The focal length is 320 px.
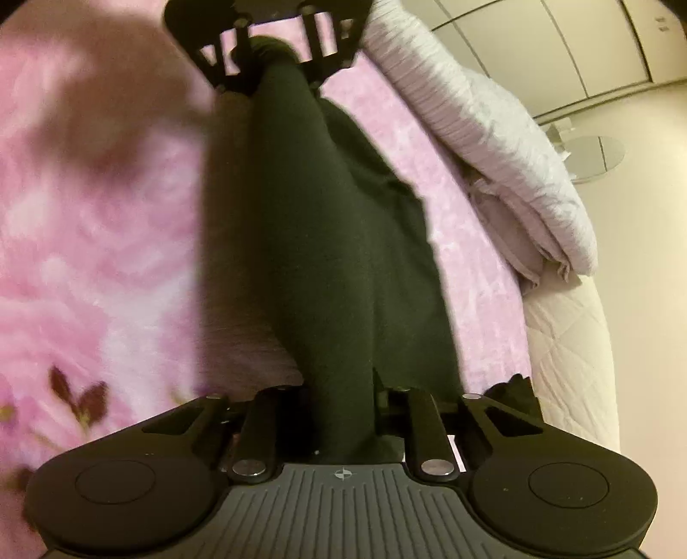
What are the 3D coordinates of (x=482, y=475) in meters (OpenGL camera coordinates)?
(0.029, -0.036, -0.051)

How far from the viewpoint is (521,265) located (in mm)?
839

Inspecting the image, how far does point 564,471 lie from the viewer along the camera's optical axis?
46 mm

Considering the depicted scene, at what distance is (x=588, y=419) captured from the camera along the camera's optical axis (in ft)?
1.96

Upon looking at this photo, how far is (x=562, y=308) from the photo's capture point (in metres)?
0.80

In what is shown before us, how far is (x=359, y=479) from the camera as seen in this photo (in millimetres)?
54

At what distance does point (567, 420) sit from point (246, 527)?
0.90 meters

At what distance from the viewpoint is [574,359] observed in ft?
2.31

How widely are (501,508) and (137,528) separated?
0.06 m

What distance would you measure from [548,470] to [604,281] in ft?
4.31

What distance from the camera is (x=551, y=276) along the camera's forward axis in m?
0.87

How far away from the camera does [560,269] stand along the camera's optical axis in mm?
851

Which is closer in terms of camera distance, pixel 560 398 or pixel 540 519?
pixel 540 519

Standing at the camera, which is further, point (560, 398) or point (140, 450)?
point (560, 398)

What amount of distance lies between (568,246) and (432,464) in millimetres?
945

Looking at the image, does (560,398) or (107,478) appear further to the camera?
(560,398)

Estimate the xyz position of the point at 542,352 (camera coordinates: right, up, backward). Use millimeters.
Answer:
(590, -164, -773)

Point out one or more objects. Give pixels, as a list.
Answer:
- round glass table [594,155]
- bedspread [107,215]
